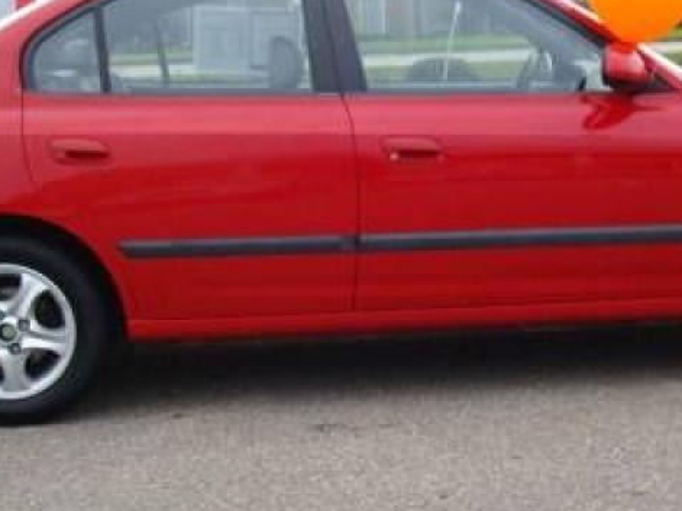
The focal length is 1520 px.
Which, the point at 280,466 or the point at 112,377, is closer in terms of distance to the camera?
the point at 280,466

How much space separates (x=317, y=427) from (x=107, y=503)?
36.1 inches

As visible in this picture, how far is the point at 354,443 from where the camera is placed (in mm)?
4895

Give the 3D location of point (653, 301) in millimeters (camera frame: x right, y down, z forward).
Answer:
(1111, 164, 5342)

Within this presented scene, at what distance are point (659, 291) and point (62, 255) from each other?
208 centimetres

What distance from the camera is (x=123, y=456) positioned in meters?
4.87

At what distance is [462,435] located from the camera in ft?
16.2

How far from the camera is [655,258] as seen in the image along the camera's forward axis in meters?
5.29

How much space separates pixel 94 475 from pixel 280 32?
5.51 ft

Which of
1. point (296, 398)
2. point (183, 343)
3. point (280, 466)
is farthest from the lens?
point (183, 343)

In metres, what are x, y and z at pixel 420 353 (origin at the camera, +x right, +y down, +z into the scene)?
(0.32, 0.40, 6.13)

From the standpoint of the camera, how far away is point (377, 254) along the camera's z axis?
5.21 meters

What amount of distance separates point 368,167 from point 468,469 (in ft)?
3.81

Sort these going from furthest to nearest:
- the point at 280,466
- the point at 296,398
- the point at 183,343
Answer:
the point at 183,343, the point at 296,398, the point at 280,466

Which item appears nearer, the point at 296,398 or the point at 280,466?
the point at 280,466

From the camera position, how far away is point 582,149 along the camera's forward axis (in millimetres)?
5213

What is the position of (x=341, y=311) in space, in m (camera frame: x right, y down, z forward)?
(0.00, 0.20, 5.28)

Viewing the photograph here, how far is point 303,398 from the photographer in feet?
18.0

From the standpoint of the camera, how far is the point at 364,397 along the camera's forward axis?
548 centimetres

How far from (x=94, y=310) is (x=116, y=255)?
0.21m

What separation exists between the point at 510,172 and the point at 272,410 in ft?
3.86

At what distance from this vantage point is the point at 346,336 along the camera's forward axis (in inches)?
230

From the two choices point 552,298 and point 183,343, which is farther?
point 183,343
